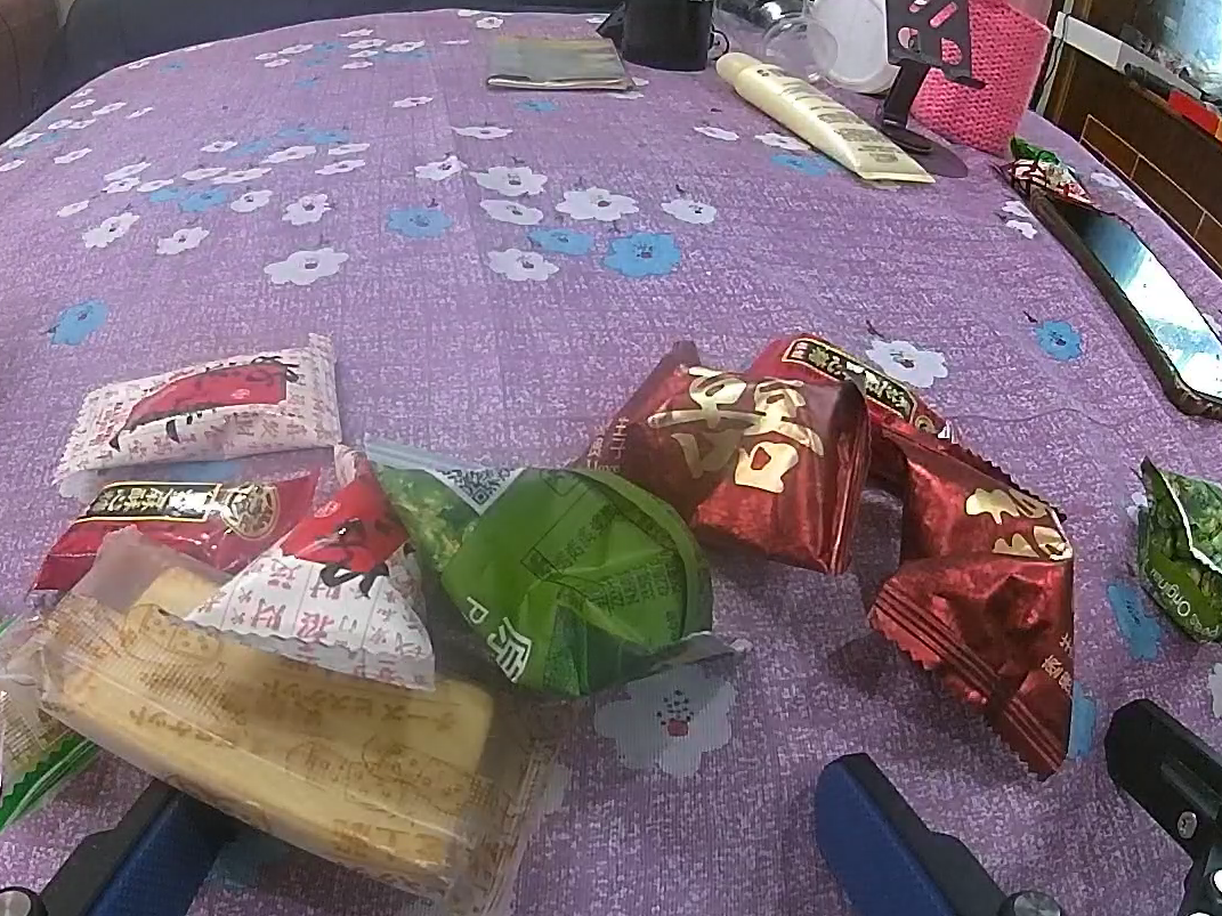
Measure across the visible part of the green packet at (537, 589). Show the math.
Real span ≈ 3.3 cm
Opposite edges: (526, 686), (553, 469)
Span in pixels = √((553 - 526)² + (686 - 469)²) = 219 px
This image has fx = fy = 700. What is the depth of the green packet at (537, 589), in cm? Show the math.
Distance = focal length · real span / span in pixels = 700 · 3.3 / 219 = 10.5 cm
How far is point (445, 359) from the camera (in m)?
0.177
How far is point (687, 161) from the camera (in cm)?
25.9
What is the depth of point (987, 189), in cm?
27.6
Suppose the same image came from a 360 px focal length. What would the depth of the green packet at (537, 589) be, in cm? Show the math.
Distance = focal length · real span / span in pixels = 360 · 3.3 / 219 = 5.4 cm
